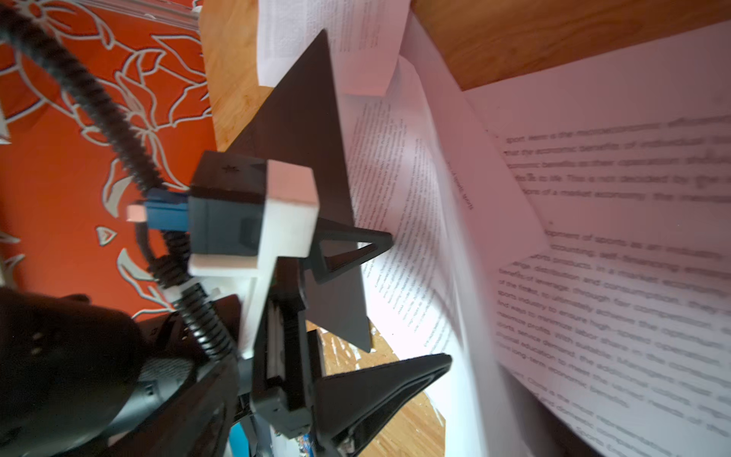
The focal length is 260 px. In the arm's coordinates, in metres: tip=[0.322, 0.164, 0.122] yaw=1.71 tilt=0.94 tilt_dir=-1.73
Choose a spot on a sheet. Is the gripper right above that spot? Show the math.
Sheet: pixel (610, 129)
Where the gripper would land: (492, 282)
Offset right in the image ≈ 0.041 m
Offset up in the image ≈ 0.081 m
Image right, in the arm's axes = (cos(yaw), sin(yaw)) = (cos(1.71), sin(1.71)) = (-0.139, 0.990)
Image up, in the arm's axes = (-sin(yaw), cos(yaw)) = (-0.990, -0.139)
Move = offset right × image right + offset up × image up = 0.041 × (-0.139, 0.990) + 0.081 × (-0.990, -0.139) = (-0.086, 0.029) m
New position = tip + move = (0.322, 0.164) + (-0.086, 0.029) = (0.236, 0.193) m
Distance to move = √((-0.086)² + 0.029²) = 0.091 m
Lined up (within 0.02 m)? 0.091 ≥ 0.02, so no
